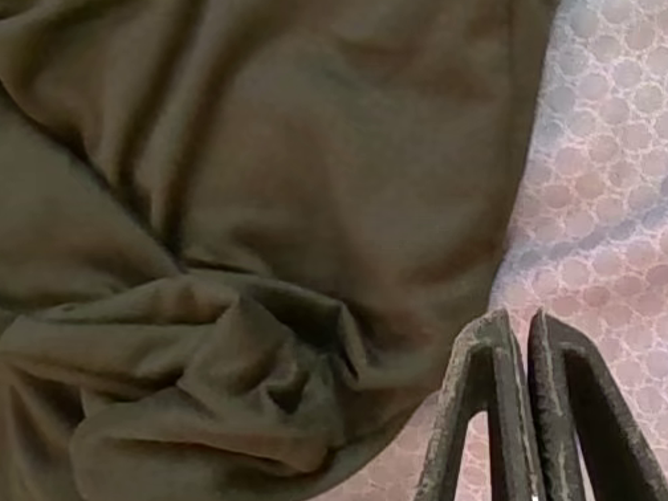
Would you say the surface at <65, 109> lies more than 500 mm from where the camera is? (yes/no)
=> no
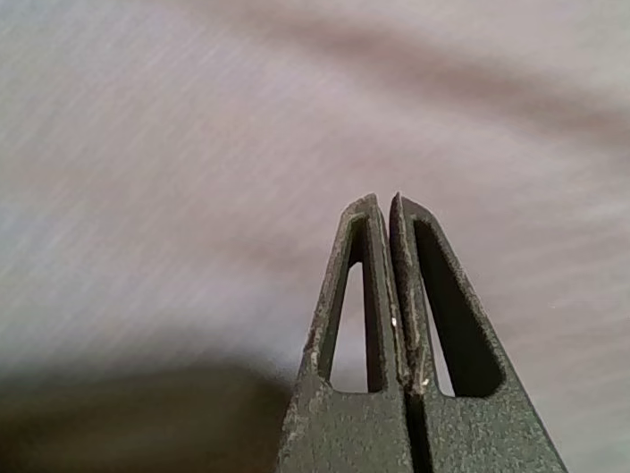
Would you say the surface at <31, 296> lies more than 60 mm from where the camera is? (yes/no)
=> yes
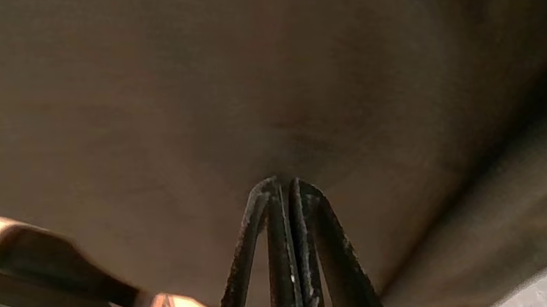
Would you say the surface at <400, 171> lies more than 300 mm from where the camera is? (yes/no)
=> no
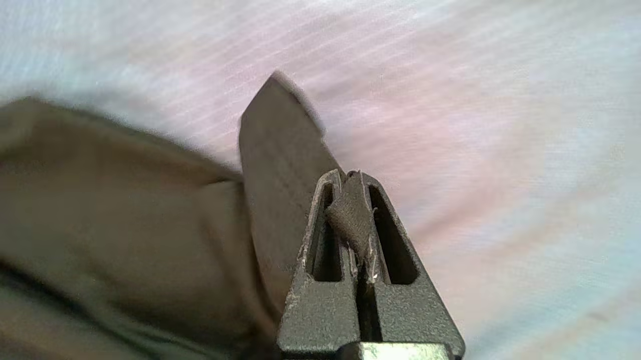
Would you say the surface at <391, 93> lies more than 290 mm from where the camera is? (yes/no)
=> no
